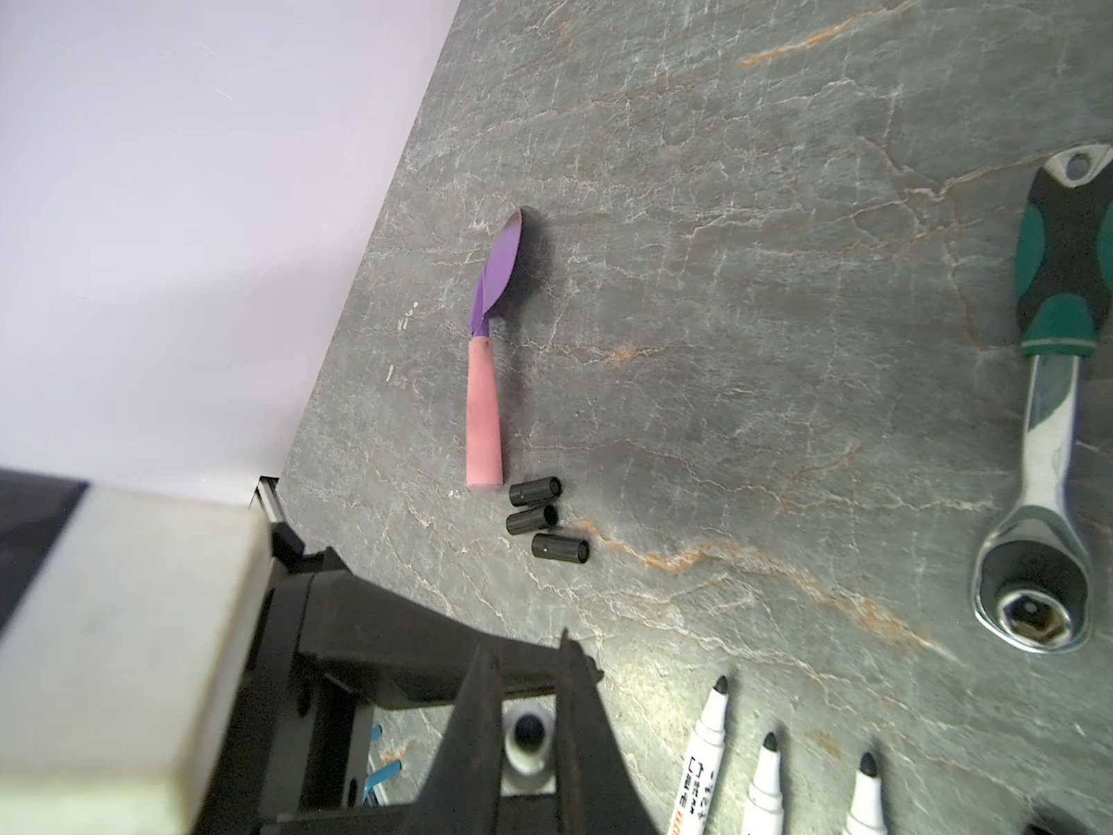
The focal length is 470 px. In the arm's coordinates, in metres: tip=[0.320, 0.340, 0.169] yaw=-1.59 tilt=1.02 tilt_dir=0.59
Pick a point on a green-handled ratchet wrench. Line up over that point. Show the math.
Green-handled ratchet wrench: at (1034, 561)
Going straight down, the gripper lands at: (523, 673)
Offset right in the image ≈ 0.085 m
Offset up in the image ≈ 0.023 m
Image right, in the arm's axes = (cos(yaw), sin(yaw)) = (cos(-1.59), sin(-1.59)) = (-0.019, -1.000)
Image up, in the arm's axes = (-sin(yaw), cos(yaw)) = (1.000, -0.019)
Move = offset right · image right + offset up · image up = 0.085 · (-0.019, -1.000) + 0.023 · (1.000, -0.019) = (0.021, -0.085) m
Target = tip + move = (0.320, 0.340) + (0.021, -0.085) = (0.341, 0.255) m
Distance to move = √(0.021² + (-0.085)²) = 0.088 m
Lined up before moving (within 0.02 m)? 0.088 ≥ 0.02, so no
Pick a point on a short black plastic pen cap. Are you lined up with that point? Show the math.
Short black plastic pen cap: at (551, 546)
Going straight down, the gripper lands at: (523, 673)
Offset right in the image ≈ -0.110 m, ignoring height (the point only appears right of the landing spot because of the viewpoint)
Offset up in the image ≈ 0.031 m
Image right, in the arm's axes = (cos(yaw), sin(yaw)) = (cos(-1.59), sin(-1.59)) = (-0.019, -1.000)
Image up, in the arm's axes = (-sin(yaw), cos(yaw)) = (1.000, -0.019)
Move = offset right · image right + offset up · image up = -0.110 · (-0.019, -1.000) + 0.031 · (1.000, -0.019) = (0.033, 0.109) m
Target = tip + move = (0.320, 0.340) + (0.033, 0.109) = (0.353, 0.449) m
Distance to move = √(0.033² + 0.109²) = 0.114 m
Lined up (within 0.02 m)? 0.114 ≥ 0.02, so no
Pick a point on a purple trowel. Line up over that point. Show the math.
Purple trowel: at (482, 387)
Going straight down, the gripper lands at: (523, 673)
Offset right in the image ≈ -0.158 m
Offset up in the image ≈ 0.131 m
Image right, in the arm's axes = (cos(yaw), sin(yaw)) = (cos(-1.59), sin(-1.59)) = (-0.019, -1.000)
Image up, in the arm's axes = (-sin(yaw), cos(yaw)) = (1.000, -0.019)
Move = offset right · image right + offset up · image up = -0.158 · (-0.019, -1.000) + 0.131 · (1.000, -0.019) = (0.134, 0.156) m
Target = tip + move = (0.320, 0.340) + (0.134, 0.156) = (0.454, 0.496) m
Distance to move = √(0.134² + 0.156²) = 0.206 m
Lined up before moving (within 0.02 m)? 0.206 ≥ 0.02, so no
